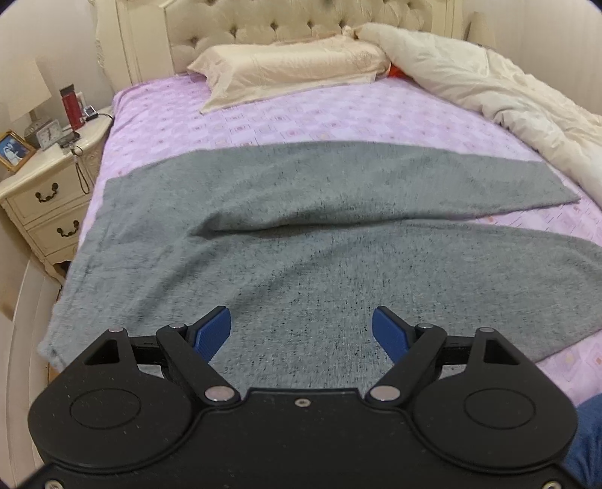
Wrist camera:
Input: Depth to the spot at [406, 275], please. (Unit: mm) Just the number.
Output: 246
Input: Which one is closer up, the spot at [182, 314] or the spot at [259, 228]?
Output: spot at [182, 314]
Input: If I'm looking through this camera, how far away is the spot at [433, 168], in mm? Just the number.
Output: 368
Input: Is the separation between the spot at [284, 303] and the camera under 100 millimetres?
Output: No
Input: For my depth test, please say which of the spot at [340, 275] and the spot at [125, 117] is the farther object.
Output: spot at [125, 117]
